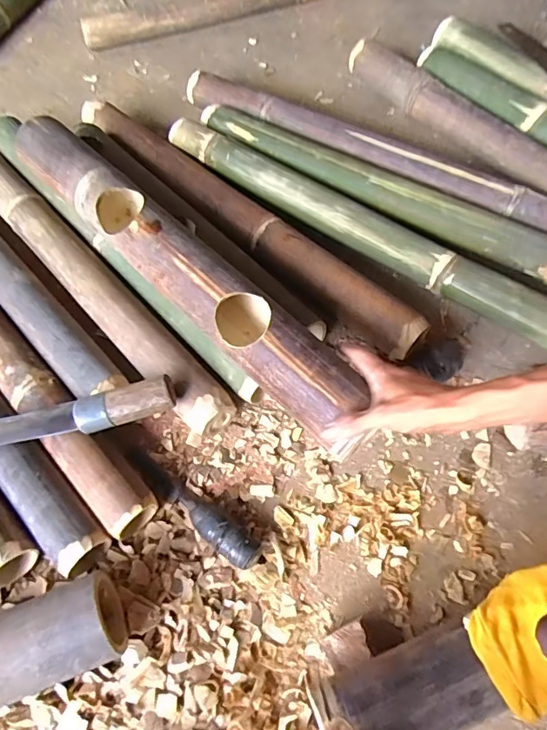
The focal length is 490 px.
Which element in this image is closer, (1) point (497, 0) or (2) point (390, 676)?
(2) point (390, 676)

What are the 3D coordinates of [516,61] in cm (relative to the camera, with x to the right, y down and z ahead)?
(37.2, -46.5, 75.6)

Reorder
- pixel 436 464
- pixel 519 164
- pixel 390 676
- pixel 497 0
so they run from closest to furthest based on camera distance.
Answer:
pixel 390 676, pixel 436 464, pixel 519 164, pixel 497 0

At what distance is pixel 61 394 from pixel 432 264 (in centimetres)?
48.5

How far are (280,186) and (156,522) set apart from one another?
47.3 centimetres

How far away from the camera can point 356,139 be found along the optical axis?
725 mm

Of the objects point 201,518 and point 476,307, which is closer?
point 201,518

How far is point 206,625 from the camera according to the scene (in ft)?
1.665

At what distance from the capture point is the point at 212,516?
0.535 m

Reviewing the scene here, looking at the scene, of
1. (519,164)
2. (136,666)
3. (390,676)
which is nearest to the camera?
(390,676)

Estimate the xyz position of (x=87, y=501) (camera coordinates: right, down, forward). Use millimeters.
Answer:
(-199, 146, 527)

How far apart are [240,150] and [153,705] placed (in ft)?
2.249

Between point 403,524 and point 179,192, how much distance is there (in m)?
0.530

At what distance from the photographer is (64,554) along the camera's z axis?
1.628 ft

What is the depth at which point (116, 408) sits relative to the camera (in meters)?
0.532

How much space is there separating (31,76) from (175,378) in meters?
0.717

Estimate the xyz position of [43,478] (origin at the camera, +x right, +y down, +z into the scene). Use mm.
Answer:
(-249, 122, 533)

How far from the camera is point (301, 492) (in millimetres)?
571

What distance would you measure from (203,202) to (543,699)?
659 millimetres

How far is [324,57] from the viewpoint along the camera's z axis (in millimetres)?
893

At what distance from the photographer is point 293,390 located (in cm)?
48.7

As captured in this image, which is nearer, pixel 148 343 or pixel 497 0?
pixel 148 343

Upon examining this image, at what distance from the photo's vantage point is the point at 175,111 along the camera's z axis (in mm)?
855
